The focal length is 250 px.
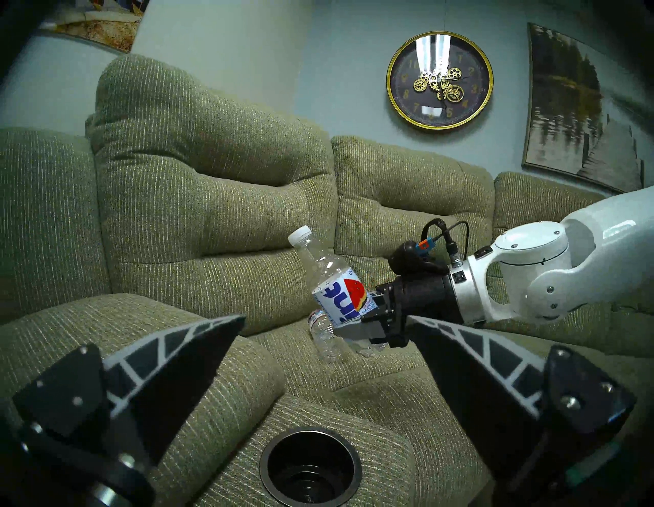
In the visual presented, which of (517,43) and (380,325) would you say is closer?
(380,325)

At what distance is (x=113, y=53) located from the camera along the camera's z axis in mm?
572

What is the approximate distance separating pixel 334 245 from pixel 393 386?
1.697 feet

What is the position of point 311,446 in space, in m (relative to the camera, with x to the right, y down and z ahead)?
(-0.018, 0.240, 0.281)

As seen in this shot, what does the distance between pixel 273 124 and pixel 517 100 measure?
1.40 meters

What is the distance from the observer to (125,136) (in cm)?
43.5

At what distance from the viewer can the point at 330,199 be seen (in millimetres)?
831

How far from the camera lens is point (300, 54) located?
4.980ft

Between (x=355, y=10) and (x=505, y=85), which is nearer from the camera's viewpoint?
(x=505, y=85)

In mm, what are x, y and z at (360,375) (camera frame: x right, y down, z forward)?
(72, 253, 496)

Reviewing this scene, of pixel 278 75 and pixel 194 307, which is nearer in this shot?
pixel 194 307

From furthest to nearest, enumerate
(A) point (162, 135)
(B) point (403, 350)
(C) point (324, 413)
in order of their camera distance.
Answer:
(B) point (403, 350), (A) point (162, 135), (C) point (324, 413)

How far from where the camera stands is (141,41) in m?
0.65

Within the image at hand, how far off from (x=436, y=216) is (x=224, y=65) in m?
1.16

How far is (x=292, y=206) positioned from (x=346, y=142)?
0.40m

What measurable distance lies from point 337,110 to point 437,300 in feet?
5.20

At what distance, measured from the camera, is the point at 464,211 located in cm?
97.4

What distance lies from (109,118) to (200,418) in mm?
593

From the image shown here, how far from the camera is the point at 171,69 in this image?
47.9 cm

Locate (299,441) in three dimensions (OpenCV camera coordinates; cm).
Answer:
(-3.2, 23.1, 27.8)

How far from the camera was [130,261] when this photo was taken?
1.481ft

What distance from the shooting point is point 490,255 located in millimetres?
256

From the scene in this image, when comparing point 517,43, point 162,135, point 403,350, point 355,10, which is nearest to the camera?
point 162,135
